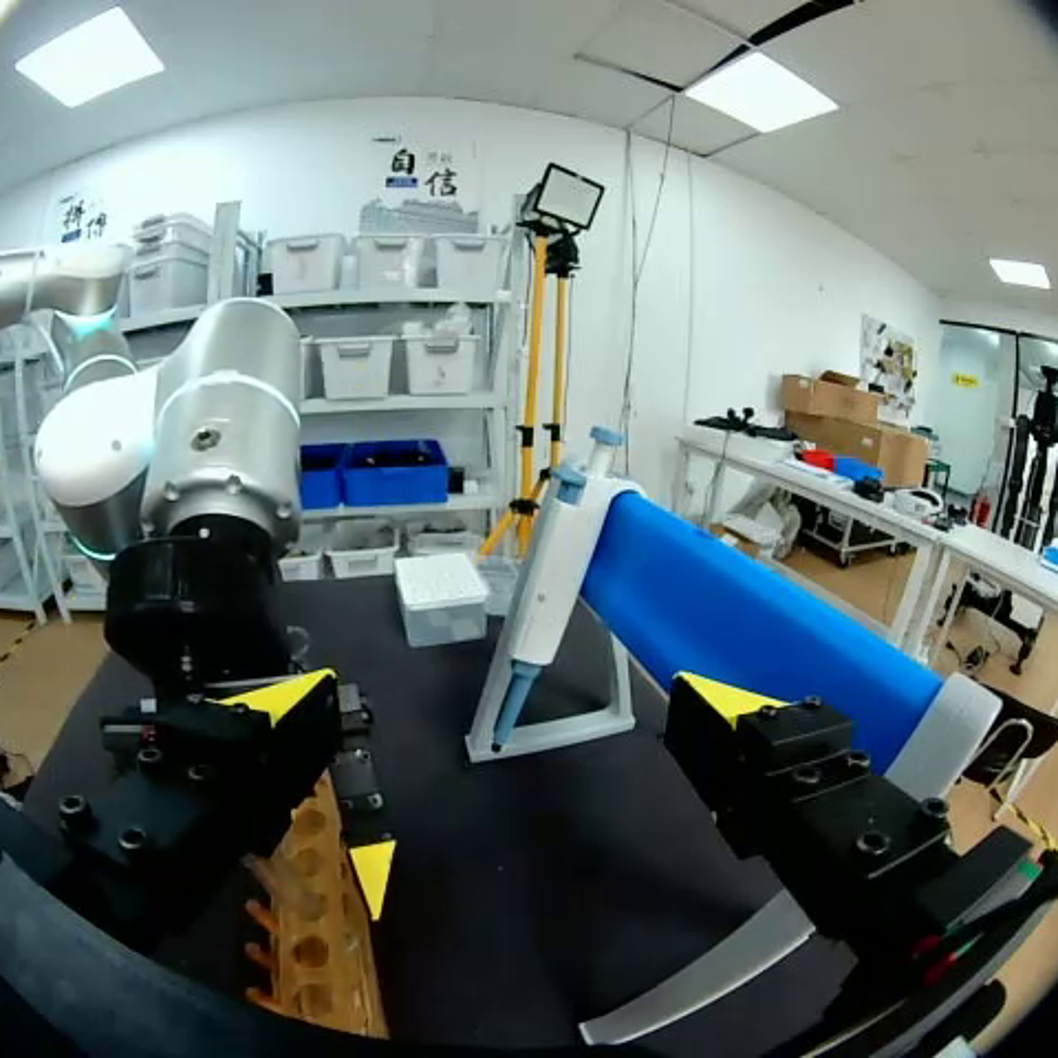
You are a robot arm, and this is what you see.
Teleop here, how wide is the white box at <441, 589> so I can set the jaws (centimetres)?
10 centimetres
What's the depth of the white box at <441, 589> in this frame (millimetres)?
567 millimetres
